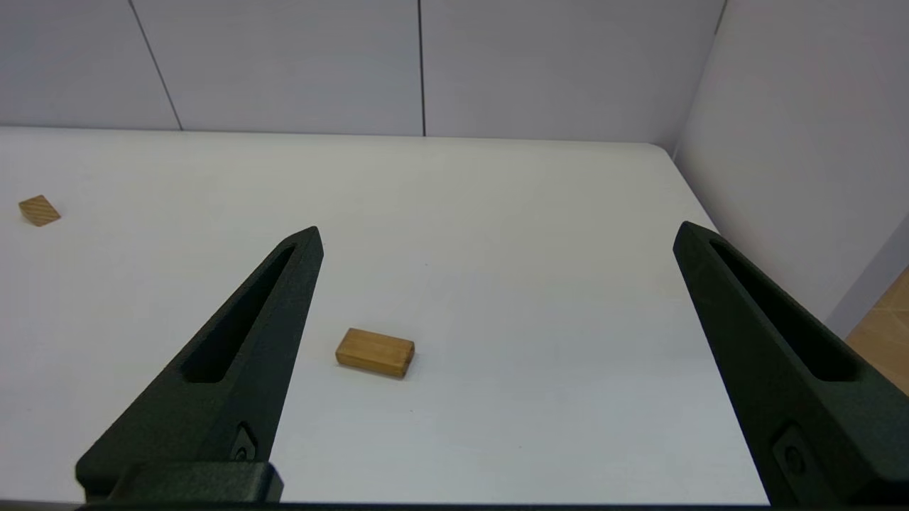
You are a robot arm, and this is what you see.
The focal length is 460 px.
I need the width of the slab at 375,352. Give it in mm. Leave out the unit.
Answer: 29
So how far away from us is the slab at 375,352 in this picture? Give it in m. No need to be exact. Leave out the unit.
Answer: 0.34
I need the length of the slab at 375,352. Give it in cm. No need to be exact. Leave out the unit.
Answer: 6
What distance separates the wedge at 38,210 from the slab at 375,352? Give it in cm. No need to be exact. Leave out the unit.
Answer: 45
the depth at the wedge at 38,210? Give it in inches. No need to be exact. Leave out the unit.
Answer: 20
